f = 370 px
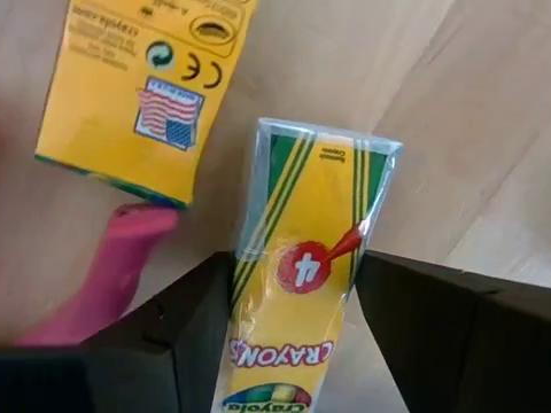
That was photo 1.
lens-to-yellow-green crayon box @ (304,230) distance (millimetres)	90
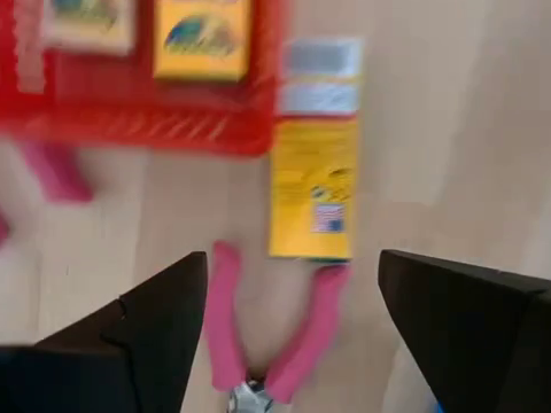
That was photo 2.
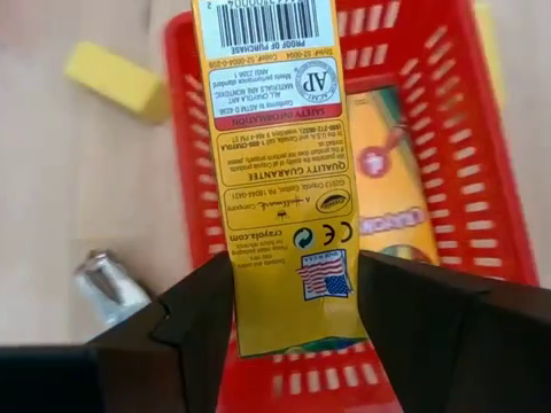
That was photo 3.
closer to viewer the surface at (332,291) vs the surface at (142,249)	surface at (332,291)
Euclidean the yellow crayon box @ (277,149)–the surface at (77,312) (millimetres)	156
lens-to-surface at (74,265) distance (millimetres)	193
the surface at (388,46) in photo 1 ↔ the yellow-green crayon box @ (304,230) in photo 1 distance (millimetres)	53
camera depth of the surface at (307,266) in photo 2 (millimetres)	183
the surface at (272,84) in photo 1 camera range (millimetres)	96
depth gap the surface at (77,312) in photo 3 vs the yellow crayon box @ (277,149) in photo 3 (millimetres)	93
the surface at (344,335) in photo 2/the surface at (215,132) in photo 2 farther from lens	surface at (344,335) in photo 2
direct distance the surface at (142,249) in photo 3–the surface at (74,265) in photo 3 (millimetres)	39
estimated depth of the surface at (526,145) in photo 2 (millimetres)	174
